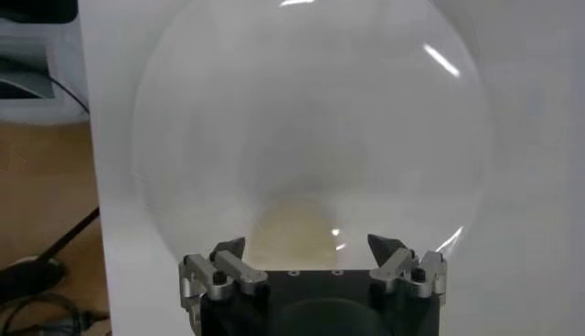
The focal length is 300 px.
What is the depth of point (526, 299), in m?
0.326
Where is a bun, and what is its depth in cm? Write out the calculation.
Location: (297, 233)
Edges: (248, 236), (334, 236)
Apparent size = 334 − 248 = 86 px
Real size ≈ 8.0 cm
Depth = focal length × real size / apparent size = 300 × 8.0 / 86 = 27.9 cm
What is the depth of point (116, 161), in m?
0.260
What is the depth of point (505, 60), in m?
0.298
